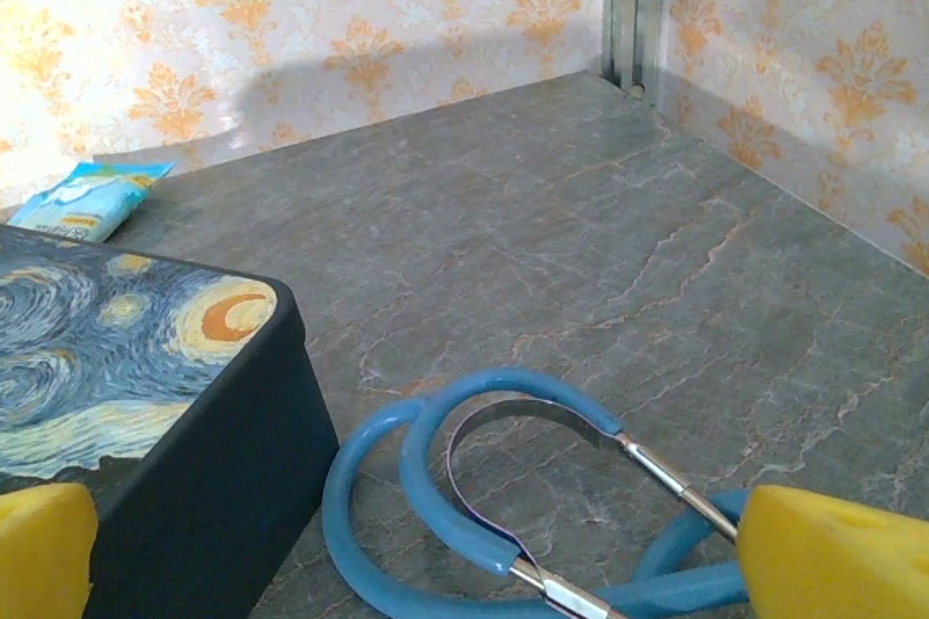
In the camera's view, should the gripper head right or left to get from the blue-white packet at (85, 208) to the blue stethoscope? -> right
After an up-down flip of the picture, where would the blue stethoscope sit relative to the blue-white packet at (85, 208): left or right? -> right
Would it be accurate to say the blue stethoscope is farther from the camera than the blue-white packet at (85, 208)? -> no
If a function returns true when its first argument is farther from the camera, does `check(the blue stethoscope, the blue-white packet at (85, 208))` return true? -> no
